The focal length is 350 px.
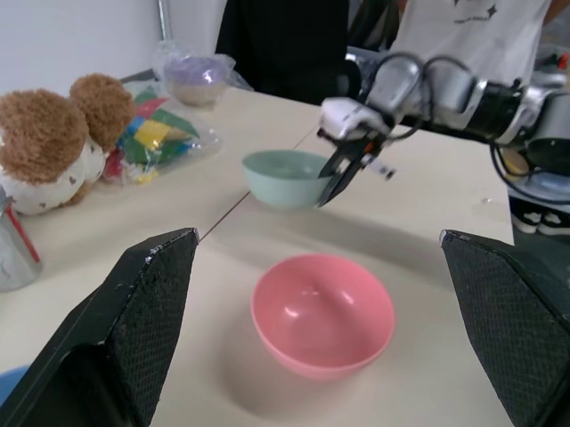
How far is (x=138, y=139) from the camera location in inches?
20.21

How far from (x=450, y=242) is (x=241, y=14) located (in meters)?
1.080

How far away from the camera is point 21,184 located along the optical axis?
384mm

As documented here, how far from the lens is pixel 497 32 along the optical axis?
2.903 ft

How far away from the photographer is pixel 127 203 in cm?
48.0

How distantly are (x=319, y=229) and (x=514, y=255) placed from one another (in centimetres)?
38.5

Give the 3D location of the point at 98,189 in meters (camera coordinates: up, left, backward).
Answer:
(0.037, 0.265, -0.497)

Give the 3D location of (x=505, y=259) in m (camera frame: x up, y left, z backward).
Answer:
(-0.010, -0.047, -0.075)

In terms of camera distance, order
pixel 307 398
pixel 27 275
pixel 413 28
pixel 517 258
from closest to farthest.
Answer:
pixel 517 258 < pixel 307 398 < pixel 27 275 < pixel 413 28

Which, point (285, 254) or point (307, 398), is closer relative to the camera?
point (307, 398)

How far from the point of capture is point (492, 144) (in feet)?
1.308

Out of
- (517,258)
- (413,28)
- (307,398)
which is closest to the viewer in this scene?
(517,258)

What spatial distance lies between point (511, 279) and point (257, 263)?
0.347 metres

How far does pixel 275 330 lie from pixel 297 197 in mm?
157

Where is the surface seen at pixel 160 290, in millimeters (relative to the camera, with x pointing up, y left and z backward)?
(-16, 27, -75)

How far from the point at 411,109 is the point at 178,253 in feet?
1.209

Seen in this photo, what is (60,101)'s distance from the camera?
0.363 meters

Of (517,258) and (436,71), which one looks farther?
(436,71)

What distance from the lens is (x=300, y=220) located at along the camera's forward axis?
47.2cm

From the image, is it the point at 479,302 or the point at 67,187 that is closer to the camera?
the point at 479,302

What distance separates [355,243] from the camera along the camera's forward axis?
44.3 centimetres

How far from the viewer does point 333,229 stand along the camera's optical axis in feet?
1.516

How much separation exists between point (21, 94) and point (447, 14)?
96.8cm
